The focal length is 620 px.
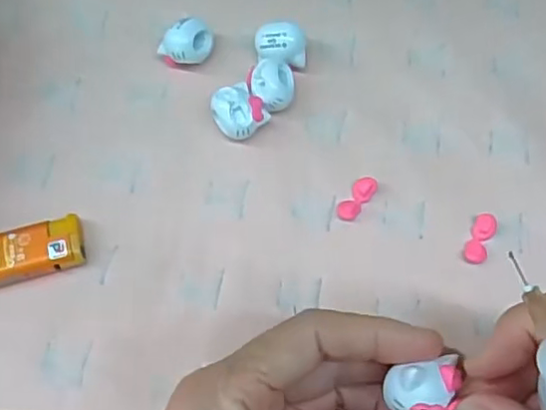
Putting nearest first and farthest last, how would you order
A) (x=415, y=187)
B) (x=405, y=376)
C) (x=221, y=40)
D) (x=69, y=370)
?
(x=405, y=376) < (x=69, y=370) < (x=415, y=187) < (x=221, y=40)

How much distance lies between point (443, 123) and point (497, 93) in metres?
0.03

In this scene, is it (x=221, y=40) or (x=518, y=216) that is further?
(x=221, y=40)

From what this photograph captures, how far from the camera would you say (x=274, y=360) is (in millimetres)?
191

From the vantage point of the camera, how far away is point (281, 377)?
7.53 inches

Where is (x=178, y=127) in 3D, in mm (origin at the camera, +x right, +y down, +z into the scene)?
(-46, -38, 306)

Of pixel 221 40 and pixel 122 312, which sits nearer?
pixel 122 312

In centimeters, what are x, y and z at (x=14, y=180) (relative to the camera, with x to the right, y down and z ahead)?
(-12.2, -1.2, 29.6)

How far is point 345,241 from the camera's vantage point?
0.925 ft

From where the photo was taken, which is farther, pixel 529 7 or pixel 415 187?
pixel 529 7

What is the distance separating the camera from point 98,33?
1.066ft

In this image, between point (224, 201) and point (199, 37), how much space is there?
82 millimetres

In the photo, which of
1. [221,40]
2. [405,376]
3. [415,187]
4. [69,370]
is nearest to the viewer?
[405,376]

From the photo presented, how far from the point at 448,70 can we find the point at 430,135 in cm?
3.9

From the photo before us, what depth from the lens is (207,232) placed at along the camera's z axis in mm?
284

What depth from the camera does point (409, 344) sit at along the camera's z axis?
20.3 centimetres

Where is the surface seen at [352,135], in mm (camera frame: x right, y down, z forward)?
(39, -34, 304)

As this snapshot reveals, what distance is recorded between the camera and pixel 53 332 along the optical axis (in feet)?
0.88

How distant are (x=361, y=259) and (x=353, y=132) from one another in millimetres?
65

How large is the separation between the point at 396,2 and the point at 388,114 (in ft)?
0.22

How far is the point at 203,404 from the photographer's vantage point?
7.24 inches

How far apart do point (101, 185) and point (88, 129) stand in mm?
31

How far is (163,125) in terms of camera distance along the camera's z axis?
0.31 m
